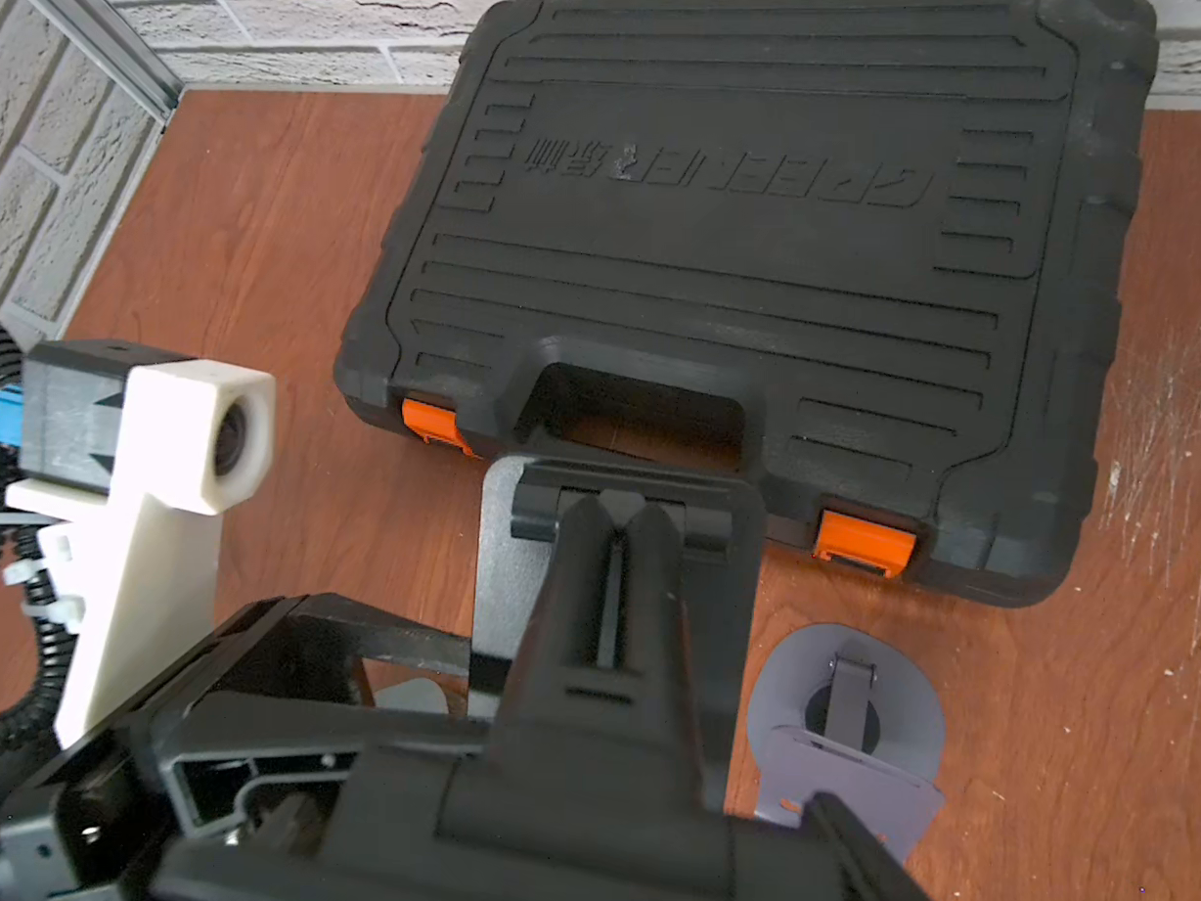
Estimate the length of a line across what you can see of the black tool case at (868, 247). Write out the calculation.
Physical size ≈ 35.0 cm
Endpoints: (433, 132), (1118, 314)
Size in pixels = √((1118 − 433)² + (314 − 132)²) = 709 px
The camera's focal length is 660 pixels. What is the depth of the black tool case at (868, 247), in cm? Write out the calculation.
Distance from the camera = focal length × physical size / size in pixels = 660 × 35.0 / 709 = 32.6 cm
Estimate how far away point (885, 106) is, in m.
0.32
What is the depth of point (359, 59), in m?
0.52
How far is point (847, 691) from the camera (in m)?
0.30
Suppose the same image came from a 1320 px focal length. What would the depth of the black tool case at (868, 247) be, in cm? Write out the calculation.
Distance from the camera = focal length × physical size / size in pixels = 1320 × 35.0 / 709 = 65.2 cm
